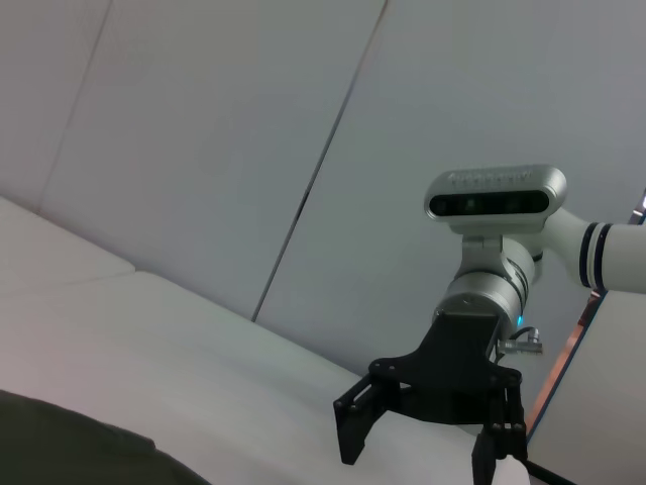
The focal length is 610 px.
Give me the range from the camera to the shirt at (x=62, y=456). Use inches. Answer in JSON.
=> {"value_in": 15.4}
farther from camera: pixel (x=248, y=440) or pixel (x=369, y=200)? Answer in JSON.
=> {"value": "pixel (x=369, y=200)"}
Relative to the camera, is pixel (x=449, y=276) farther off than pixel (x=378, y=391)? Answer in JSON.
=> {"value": true}
